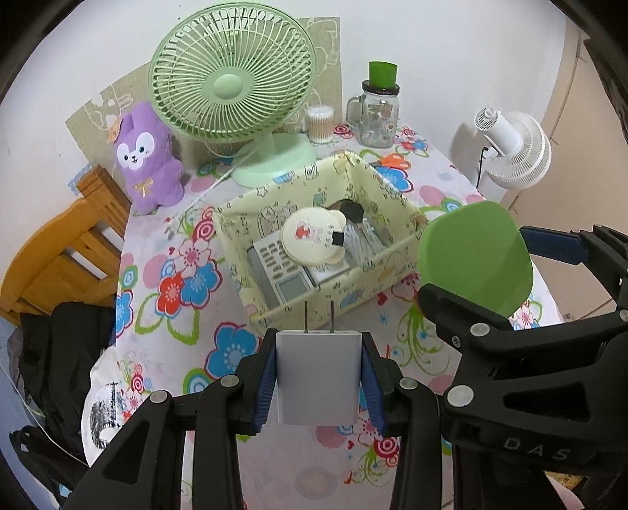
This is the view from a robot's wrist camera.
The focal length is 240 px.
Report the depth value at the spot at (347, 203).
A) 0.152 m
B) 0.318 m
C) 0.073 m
B
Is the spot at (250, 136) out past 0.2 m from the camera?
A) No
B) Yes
B
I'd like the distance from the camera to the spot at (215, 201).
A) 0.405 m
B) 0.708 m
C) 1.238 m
A
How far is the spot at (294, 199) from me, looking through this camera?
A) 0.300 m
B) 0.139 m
A
